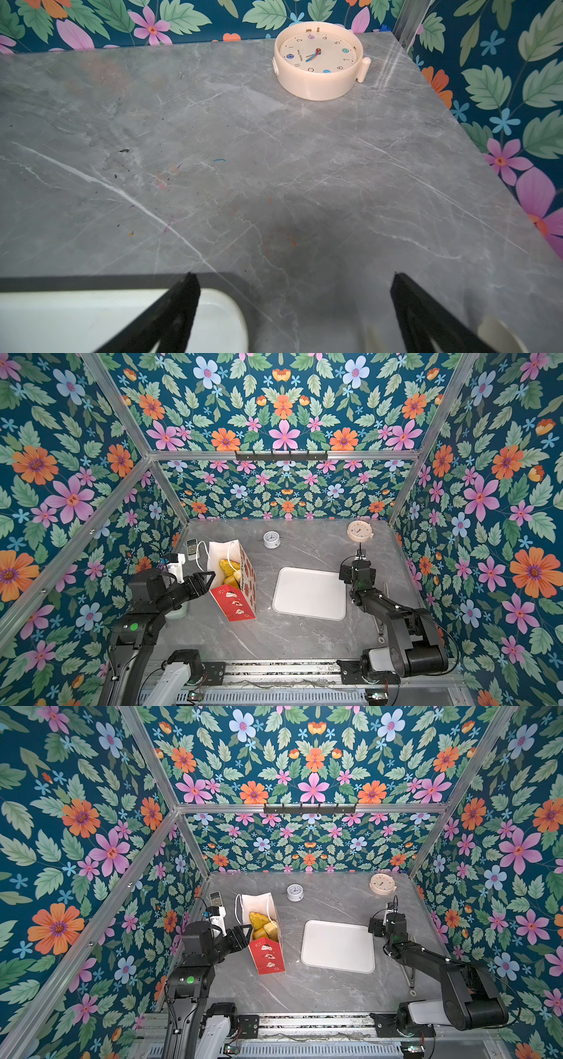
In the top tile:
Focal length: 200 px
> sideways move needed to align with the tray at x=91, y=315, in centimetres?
left 15.0
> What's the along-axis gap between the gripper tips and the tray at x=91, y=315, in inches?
1.0
